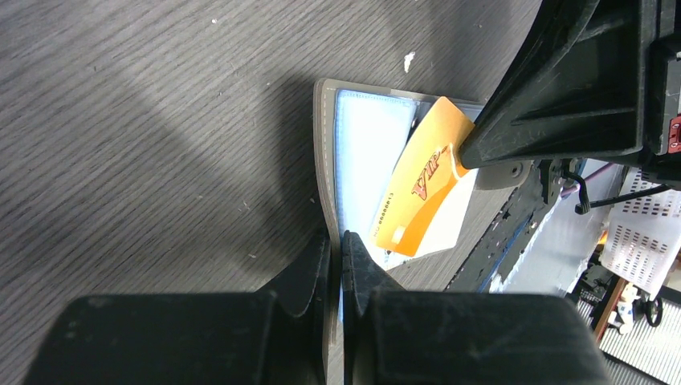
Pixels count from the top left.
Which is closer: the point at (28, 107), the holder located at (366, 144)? the point at (28, 107)
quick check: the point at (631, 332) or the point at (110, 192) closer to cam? the point at (110, 192)
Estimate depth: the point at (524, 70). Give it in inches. roughly 6.3 inches
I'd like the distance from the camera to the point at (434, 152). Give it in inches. roughly 7.5 inches
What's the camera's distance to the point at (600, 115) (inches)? roughly 6.4 inches
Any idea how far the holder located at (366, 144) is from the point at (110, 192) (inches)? roughly 4.0 inches
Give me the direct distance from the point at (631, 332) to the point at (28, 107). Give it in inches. roughly 163.7 inches
